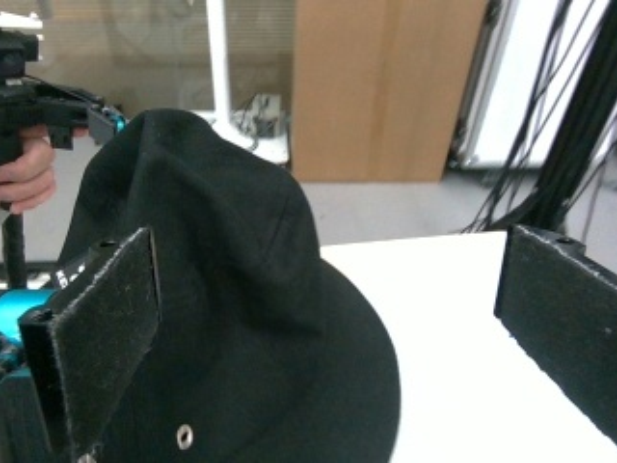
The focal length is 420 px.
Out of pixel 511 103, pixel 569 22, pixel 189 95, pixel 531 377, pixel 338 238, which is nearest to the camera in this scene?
pixel 531 377

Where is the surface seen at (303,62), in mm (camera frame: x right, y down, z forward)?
(-23, -697, 1728)

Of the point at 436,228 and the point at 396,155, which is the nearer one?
the point at 436,228

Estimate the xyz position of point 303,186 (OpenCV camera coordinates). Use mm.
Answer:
(-28, -218, 2020)

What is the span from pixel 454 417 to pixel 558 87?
149.5cm

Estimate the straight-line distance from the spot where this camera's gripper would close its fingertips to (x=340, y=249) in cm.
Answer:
50.4

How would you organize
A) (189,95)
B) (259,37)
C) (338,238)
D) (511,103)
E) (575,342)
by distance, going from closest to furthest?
1. (575,342)
2. (338,238)
3. (511,103)
4. (259,37)
5. (189,95)

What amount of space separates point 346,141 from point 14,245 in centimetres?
166.9

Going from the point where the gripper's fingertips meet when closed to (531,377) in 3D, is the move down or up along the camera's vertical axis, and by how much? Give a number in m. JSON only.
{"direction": "down", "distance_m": 0.145}

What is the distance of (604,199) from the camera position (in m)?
2.054

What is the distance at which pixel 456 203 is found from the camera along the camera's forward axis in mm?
1940

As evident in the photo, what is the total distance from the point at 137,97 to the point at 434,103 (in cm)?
163.6

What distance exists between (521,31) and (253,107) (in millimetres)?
1258

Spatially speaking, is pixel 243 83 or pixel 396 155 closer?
pixel 396 155

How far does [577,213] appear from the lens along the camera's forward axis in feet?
6.433

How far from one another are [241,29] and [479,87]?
3.888ft

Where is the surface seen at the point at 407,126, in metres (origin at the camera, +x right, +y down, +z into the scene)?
(0.441, -0.472, 1.909)

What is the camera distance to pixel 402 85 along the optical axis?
1806mm

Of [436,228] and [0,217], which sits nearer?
[0,217]

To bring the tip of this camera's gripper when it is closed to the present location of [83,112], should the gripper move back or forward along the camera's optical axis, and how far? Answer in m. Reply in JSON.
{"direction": "forward", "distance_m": 0.223}

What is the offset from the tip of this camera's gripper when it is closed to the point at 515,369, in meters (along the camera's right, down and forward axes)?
(0.215, 0.139, 0.340)

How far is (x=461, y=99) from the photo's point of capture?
1937 mm

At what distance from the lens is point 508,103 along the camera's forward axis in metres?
1.856

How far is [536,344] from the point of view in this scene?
9.0 cm

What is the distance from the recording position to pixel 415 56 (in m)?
1.744

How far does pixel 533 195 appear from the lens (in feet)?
4.485

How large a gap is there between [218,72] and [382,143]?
0.850 meters
